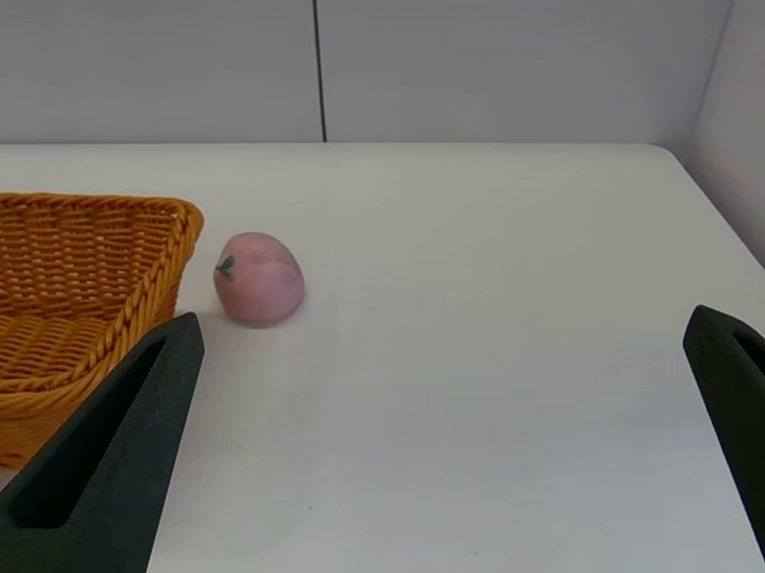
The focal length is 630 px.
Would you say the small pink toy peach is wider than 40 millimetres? Yes
